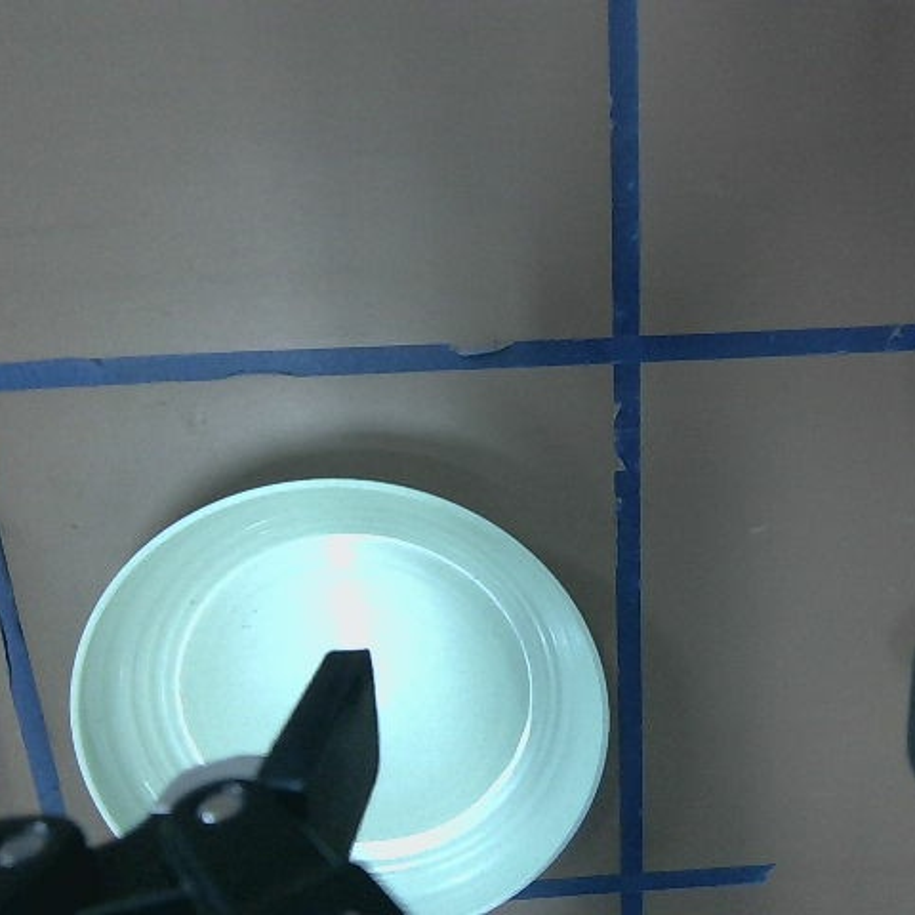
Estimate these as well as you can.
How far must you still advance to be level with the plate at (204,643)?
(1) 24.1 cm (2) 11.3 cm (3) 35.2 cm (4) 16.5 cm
(4) 16.5 cm
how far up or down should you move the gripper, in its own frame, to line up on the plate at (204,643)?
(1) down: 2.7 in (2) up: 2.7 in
(1) down: 2.7 in
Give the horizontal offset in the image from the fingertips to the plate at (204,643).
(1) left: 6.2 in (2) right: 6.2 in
(1) left: 6.2 in
